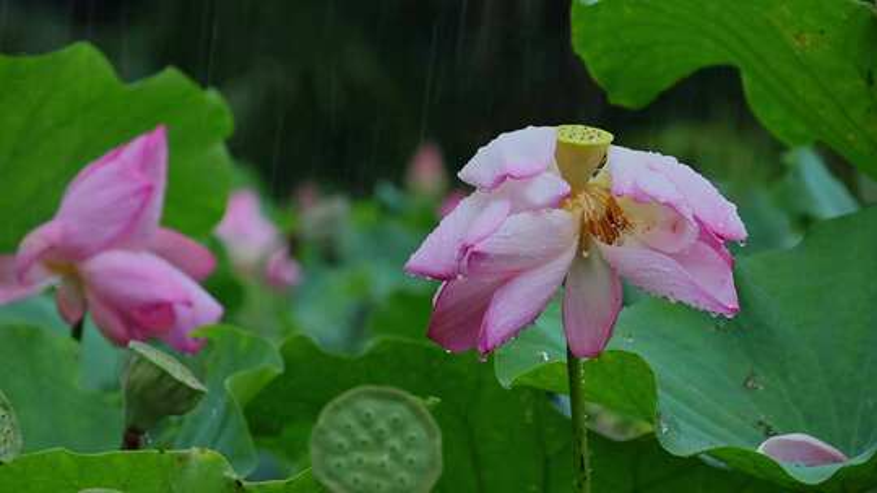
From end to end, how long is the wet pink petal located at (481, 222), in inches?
3.7in.
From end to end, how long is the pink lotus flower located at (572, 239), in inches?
7.1in.
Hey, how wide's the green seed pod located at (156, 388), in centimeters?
4.9cm.
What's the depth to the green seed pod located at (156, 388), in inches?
66.8in.
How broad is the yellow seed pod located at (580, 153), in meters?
0.033m.
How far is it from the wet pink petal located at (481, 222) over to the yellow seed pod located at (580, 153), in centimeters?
7.7cm.
